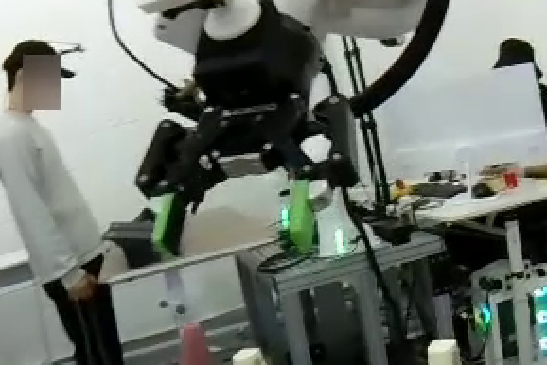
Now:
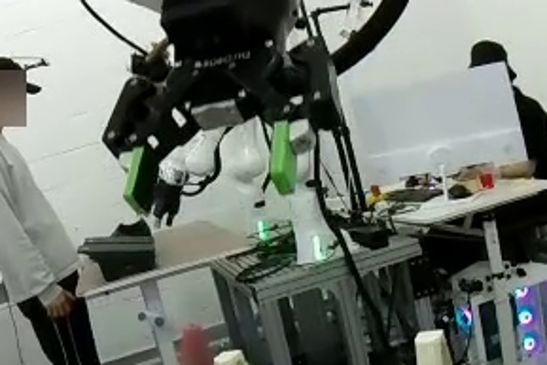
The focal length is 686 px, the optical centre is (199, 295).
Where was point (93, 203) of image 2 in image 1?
[122, 186]
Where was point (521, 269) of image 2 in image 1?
[541, 269]
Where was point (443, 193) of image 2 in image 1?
[467, 191]
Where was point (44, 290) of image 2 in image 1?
[67, 273]
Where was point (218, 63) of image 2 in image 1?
[246, 113]
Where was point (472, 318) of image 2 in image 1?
[490, 316]
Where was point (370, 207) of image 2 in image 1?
[393, 200]
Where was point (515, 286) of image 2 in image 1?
[534, 286]
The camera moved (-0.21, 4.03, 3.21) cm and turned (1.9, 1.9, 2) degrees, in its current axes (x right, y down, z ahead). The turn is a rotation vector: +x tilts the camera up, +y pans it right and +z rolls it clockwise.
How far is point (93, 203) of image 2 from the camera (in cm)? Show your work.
Same point in image 1: (122, 186)
Lens distortion: small
With the camera's turn undone = (122, 186) rotated by (-1.9, -1.9, -2) degrees = (96, 212)
Disparity in y = 212 − 203 = 9 px, too small to triangulate
Estimated depth ≈ 408.1 cm
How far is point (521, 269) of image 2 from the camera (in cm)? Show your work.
Same point in image 1: (541, 269)
Lens distortion: too large to triangulate
Estimated depth ≈ 244.8 cm
